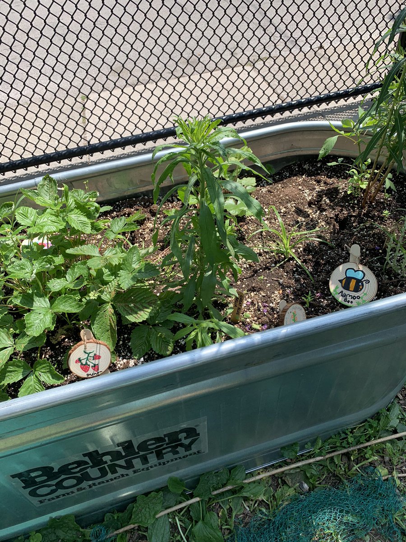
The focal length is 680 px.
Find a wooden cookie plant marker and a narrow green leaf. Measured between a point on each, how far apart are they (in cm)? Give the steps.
Wooden cookie plant marker: pixel (352, 281), depth ≈ 142.8 cm
Narrow green leaf: pixel (207, 232), depth ≈ 118.3 cm
Difference in the image plane ≈ 31.9 cm
Depth difference = 142.8 - 118.3 = 24.5 cm
Straight-line distance = sqrt(difference in the image plane^2 + depth difference^2) = sqrt(31.9^2 + 24.5^2) = 40.2 cm
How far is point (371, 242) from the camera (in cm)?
158.4
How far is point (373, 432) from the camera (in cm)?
149.4
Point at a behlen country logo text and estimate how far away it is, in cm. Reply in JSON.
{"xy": [108, 465], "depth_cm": 128.5}
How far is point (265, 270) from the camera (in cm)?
155.8
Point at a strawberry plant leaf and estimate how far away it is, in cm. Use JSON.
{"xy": [105, 325], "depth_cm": 130.8}
